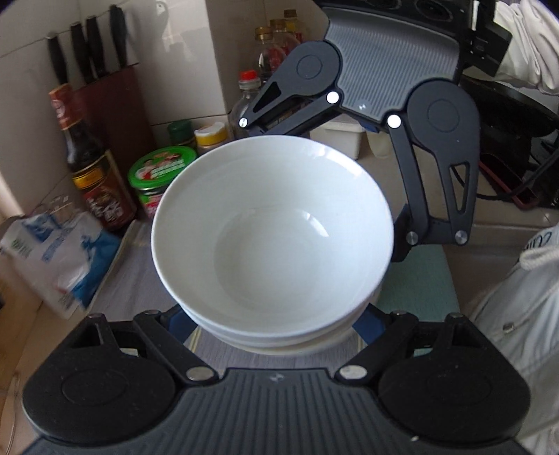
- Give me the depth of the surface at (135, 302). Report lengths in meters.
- 0.258m.
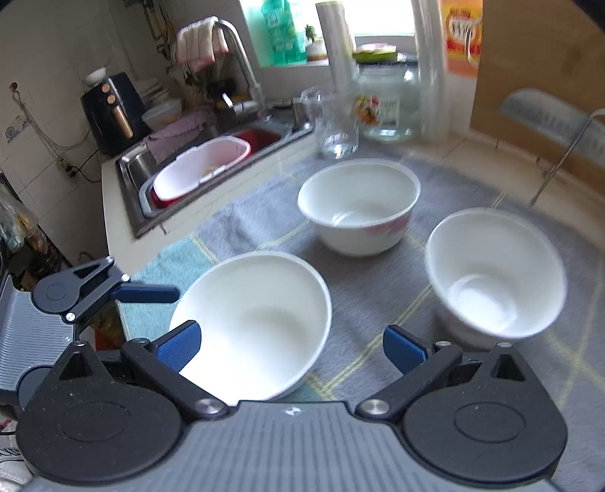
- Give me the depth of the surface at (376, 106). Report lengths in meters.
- 0.369m.
